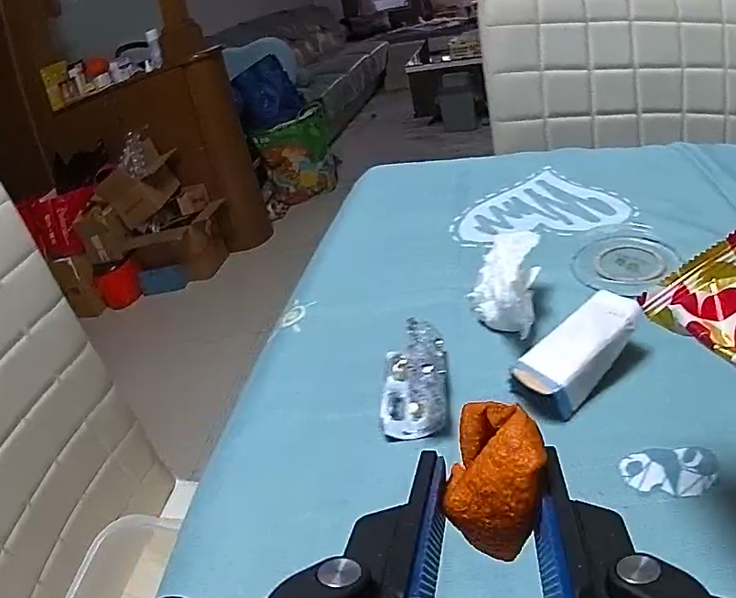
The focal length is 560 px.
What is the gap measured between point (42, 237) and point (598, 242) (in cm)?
242.0

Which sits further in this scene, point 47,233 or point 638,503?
point 47,233

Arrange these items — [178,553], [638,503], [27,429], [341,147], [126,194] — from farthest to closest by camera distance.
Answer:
[341,147] > [126,194] > [27,429] > [178,553] > [638,503]

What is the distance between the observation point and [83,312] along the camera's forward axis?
7.590 feet

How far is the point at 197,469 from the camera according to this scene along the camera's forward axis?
1.41 meters

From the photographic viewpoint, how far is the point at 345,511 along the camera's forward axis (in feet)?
0.89

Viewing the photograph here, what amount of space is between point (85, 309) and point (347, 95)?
2.15m

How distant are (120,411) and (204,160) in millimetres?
1754

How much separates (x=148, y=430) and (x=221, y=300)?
0.66 metres

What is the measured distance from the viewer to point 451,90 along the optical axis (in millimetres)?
3042

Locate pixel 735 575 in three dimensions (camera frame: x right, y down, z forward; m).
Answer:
(0.150, 0.118, 0.179)

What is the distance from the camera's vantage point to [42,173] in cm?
225.2

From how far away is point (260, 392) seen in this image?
370mm

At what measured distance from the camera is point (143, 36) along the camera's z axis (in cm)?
216.4

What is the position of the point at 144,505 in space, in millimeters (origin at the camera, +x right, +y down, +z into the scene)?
(-308, 262, 672)

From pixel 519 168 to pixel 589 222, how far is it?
15.5 centimetres

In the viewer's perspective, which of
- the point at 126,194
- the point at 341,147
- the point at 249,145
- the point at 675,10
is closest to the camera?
the point at 675,10

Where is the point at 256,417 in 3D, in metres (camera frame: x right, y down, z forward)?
(-0.072, 0.073, 0.348)

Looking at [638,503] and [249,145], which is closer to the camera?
[638,503]

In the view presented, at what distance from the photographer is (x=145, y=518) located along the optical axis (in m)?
0.48

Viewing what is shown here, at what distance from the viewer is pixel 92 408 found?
606 millimetres

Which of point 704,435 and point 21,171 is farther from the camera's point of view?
point 21,171

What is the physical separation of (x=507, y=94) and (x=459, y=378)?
0.48m
